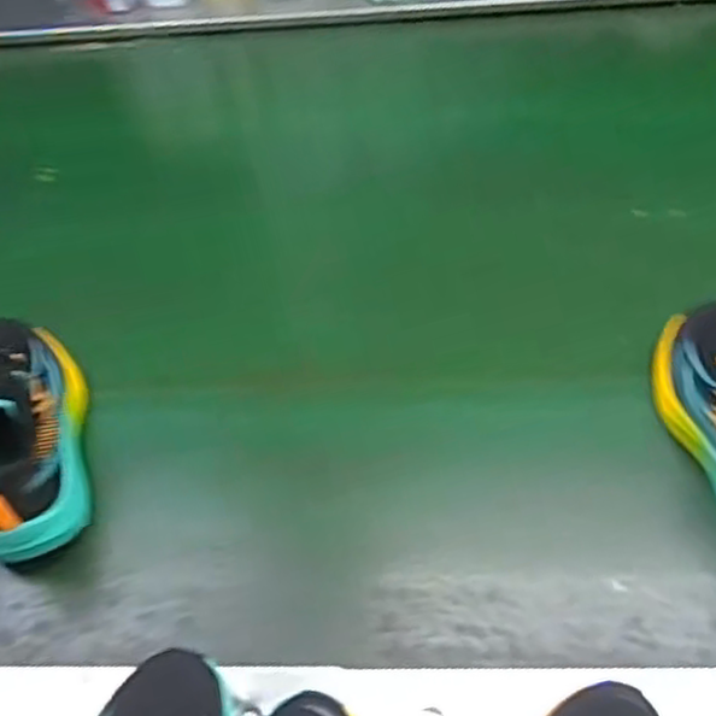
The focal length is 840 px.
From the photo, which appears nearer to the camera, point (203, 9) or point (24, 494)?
point (24, 494)

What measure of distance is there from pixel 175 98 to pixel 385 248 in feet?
1.072

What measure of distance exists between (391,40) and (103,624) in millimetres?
797

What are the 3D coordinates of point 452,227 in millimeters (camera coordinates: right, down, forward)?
(127, -174, 1126)

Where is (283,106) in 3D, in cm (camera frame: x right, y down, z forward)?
(-9.5, -32.3, 109.4)

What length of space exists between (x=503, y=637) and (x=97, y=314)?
68.2 cm

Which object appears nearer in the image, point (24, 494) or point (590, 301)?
point (24, 494)

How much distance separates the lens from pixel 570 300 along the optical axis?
1102 mm

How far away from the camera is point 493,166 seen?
1.092 metres

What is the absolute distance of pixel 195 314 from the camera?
1.096m

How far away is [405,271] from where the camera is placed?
1.148 meters

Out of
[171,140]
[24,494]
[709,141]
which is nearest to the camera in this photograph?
[24,494]

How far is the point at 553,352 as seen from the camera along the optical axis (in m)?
1.122

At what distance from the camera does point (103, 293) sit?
1029mm

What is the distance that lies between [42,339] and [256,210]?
48.1 cm

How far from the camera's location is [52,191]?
3.236ft

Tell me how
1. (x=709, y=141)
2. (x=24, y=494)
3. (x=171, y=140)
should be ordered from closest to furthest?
(x=24, y=494) → (x=709, y=141) → (x=171, y=140)

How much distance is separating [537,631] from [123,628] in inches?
10.77

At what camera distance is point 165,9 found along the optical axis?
3.361ft

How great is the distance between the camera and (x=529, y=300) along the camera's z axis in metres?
1.122

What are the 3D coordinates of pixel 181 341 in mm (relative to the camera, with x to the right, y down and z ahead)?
(-227, -20, 1085)

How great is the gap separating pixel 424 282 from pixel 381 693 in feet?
2.382

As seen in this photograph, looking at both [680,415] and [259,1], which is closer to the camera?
[680,415]
